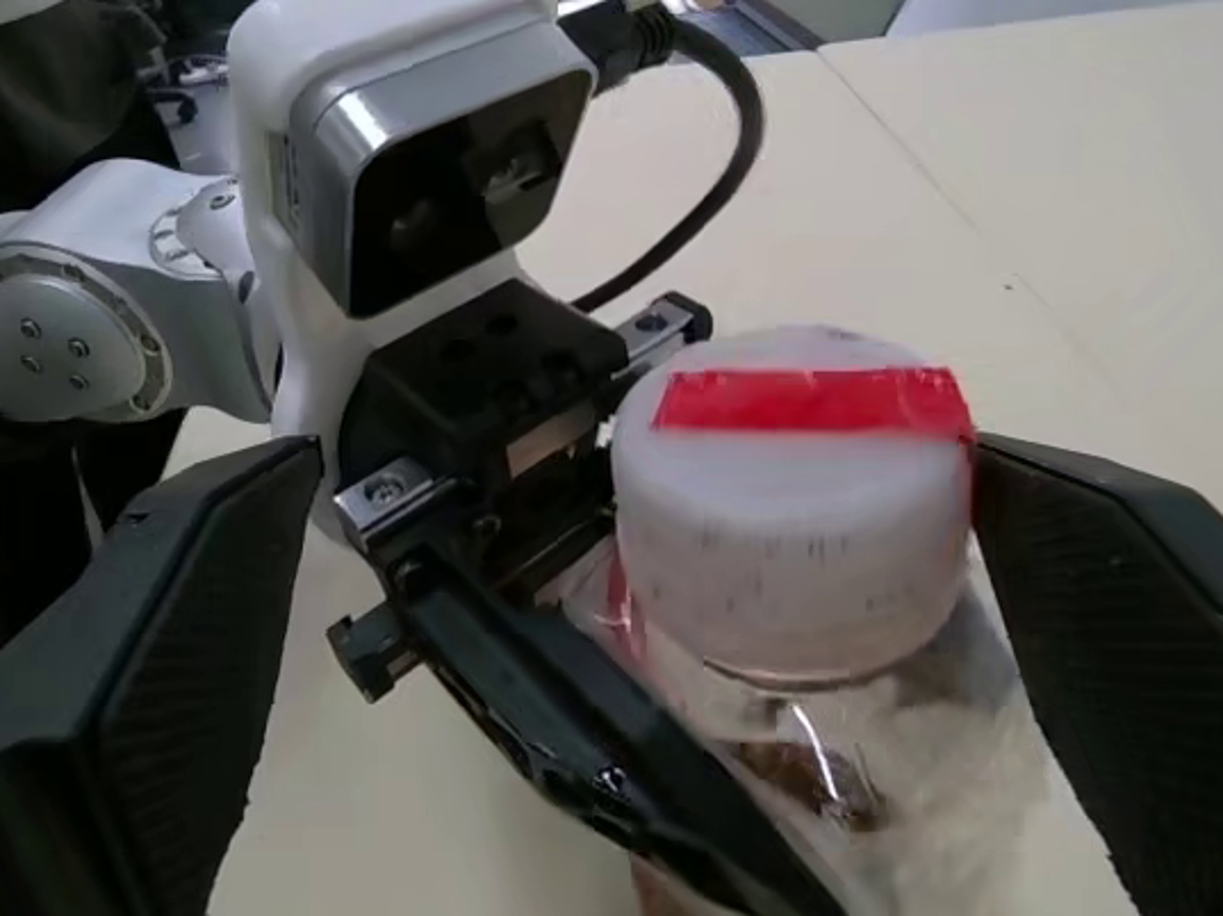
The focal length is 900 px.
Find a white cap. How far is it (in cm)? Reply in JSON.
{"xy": [798, 554], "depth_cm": 9.1}
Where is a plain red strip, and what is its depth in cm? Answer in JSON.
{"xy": [893, 399], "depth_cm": 9.9}
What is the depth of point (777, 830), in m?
0.10
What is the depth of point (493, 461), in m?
0.14
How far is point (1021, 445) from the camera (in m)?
0.09
